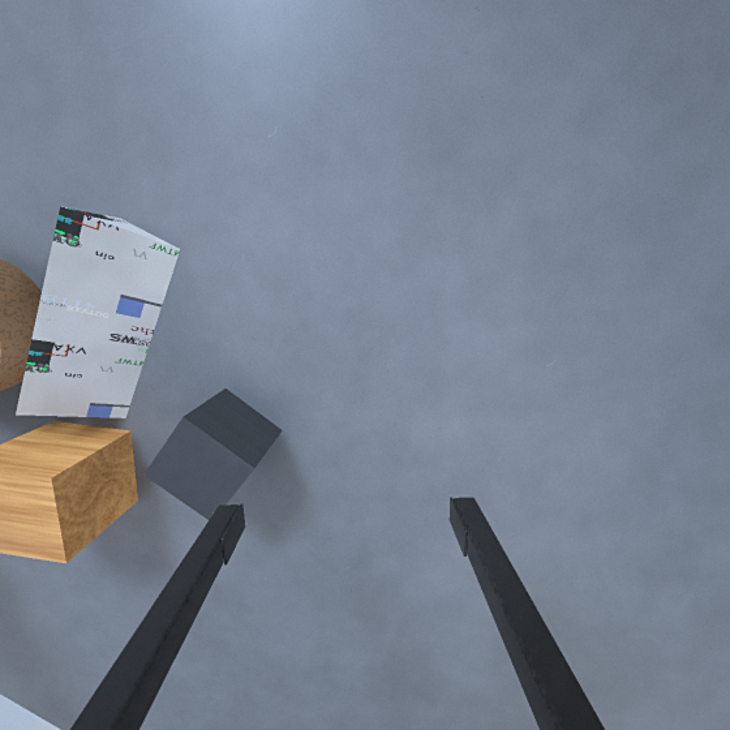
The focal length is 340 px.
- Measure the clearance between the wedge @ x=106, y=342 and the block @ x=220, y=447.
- 4.4 centimeters
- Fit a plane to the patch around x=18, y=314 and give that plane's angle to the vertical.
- 4 deg
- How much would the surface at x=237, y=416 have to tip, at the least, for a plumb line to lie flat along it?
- 0 deg
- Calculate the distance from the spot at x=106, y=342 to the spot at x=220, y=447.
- 9.6 centimeters
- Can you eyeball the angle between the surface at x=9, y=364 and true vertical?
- 1 deg
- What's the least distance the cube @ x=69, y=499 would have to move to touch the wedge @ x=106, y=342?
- 0.9 centimeters
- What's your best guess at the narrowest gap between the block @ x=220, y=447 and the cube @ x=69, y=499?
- 4.2 centimeters
